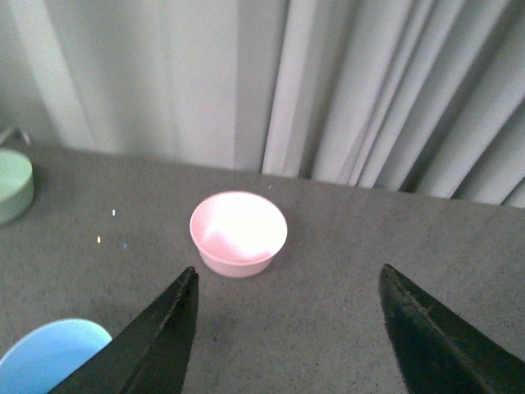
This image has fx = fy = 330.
> Relative to the gripper's current aim, how far over and up or down is the cup at (46, 356) in millimeters? Just the number. Use signs: + is left and down.
(173, 156)
> How far away from the fingertips is the sage-green bowl at (17, 190) in millimeters? Just the number.
441
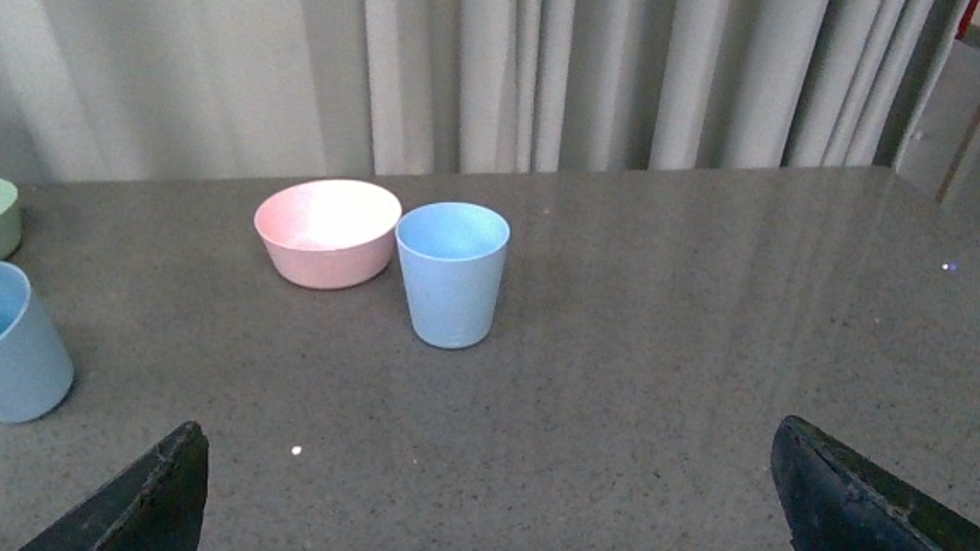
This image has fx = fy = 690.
> How far away from the fingertips is the cup at (452, 242) in millimeters? Just the number.
404
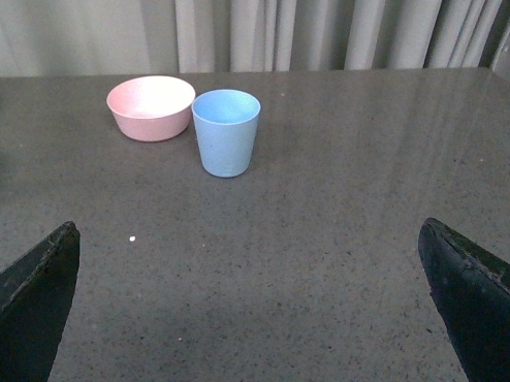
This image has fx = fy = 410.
> How far away from the fingertips is the cup at (226, 114) in millimeters? Just the number.
404
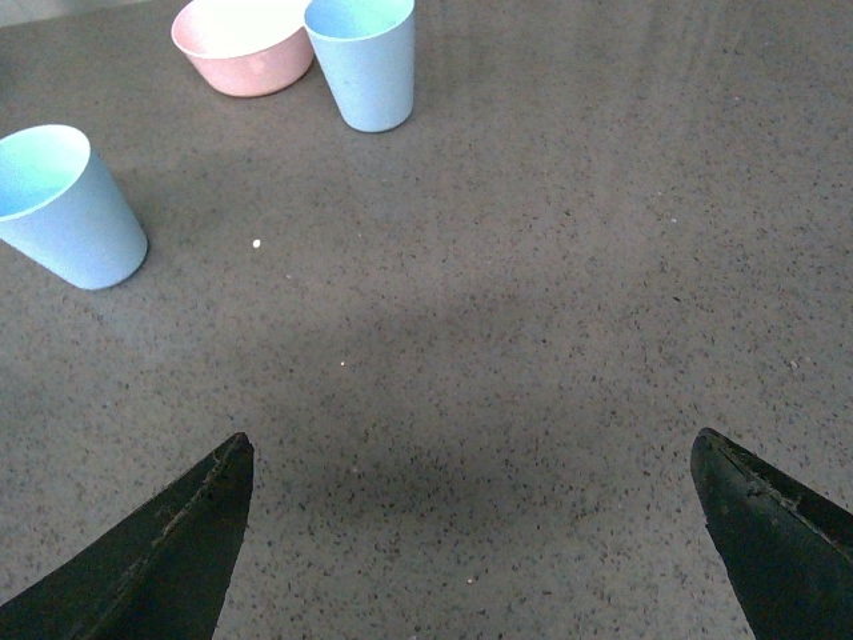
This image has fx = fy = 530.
> How far away from the fingertips is the cup at (363, 39) in millimeters? Just the number.
318
